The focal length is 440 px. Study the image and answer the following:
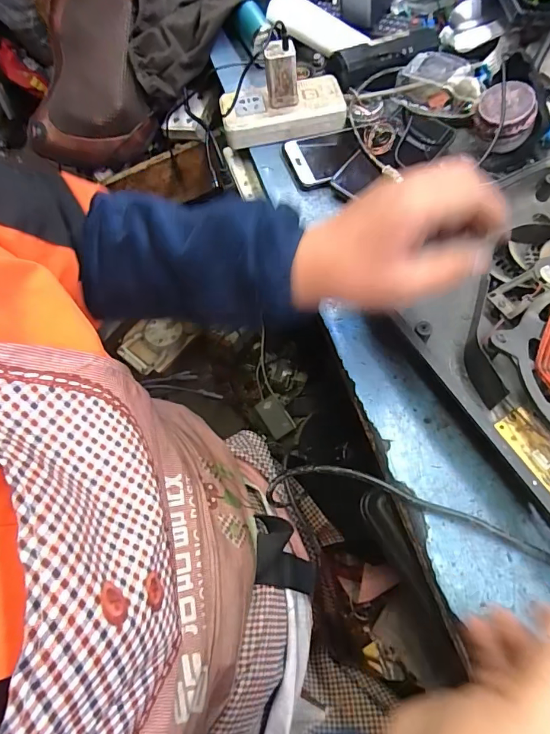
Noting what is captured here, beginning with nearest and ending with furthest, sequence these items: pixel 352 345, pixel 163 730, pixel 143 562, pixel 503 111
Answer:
pixel 143 562 → pixel 163 730 → pixel 352 345 → pixel 503 111

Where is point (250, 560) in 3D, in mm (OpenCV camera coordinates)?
(-17, 156, 367)

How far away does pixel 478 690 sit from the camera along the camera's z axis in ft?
0.718

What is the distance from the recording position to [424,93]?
0.543 m

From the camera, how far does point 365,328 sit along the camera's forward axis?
420mm

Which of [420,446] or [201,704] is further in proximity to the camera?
[420,446]

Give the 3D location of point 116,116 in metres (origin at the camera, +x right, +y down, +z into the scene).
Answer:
(-0.232, -0.376, 0.652)

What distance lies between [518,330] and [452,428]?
99 millimetres

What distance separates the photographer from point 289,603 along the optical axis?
0.443 metres

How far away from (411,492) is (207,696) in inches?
7.75

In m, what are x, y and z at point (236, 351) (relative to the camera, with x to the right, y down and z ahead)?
(-0.106, -0.053, 1.315)

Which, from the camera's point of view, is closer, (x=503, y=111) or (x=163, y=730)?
(x=163, y=730)

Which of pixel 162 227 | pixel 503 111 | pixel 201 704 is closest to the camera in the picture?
pixel 201 704

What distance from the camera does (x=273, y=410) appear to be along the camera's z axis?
1224 mm

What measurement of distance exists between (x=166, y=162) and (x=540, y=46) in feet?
1.790

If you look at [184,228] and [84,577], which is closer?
[84,577]

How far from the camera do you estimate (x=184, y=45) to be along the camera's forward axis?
649mm

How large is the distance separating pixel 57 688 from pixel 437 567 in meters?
0.258

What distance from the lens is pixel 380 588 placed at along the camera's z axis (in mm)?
993

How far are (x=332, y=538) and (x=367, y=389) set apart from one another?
11.82 inches

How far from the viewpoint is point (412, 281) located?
27.9cm

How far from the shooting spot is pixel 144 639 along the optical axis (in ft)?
0.642

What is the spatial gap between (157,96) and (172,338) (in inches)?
22.83
